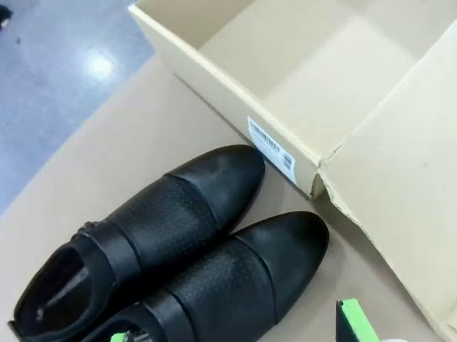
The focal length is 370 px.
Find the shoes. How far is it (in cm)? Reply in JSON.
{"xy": [176, 252], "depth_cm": 30.4}
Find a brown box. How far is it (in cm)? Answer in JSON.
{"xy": [222, 85], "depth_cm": 25.3}
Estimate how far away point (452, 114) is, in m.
0.234
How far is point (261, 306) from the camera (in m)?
0.300
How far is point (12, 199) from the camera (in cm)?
146.9
